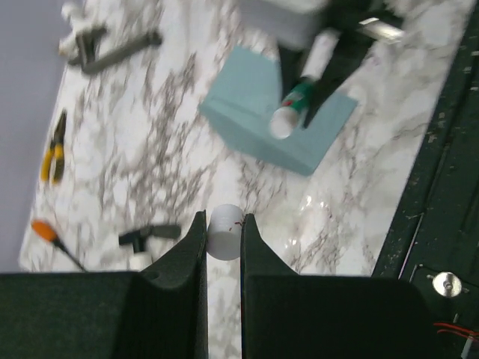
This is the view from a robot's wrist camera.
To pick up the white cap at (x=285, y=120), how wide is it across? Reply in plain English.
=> For the white cap at (x=285, y=120), the width is 0.019 m.
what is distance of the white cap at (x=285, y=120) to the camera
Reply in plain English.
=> The white cap at (x=285, y=120) is at a depth of 0.210 m.
